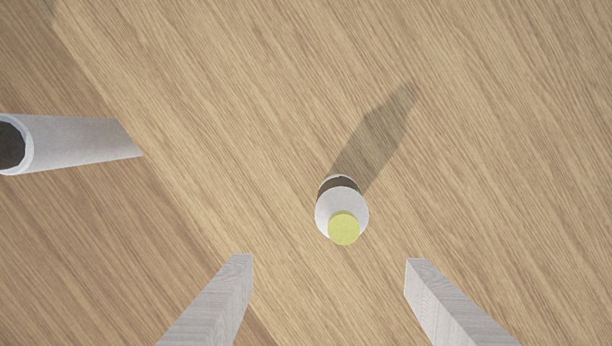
1. What distance is the bottle from the camera at? Round it.
approx. 28 cm
2. In the image from the wrist camera, what shift lines the gripper up on the surface at [245, 12]? Round it.
left 10 cm, then up 22 cm
3. If the jaws kept going straight ahead, would they pass within 4 cm of the surface at [277, 142]? Return a boolean.
false
4. The gripper must shift which way to line up with the bottle, left or right?
right
5. Left/right offset of the surface at [498, 240] with respect to the end effector? Round it.
right 25 cm
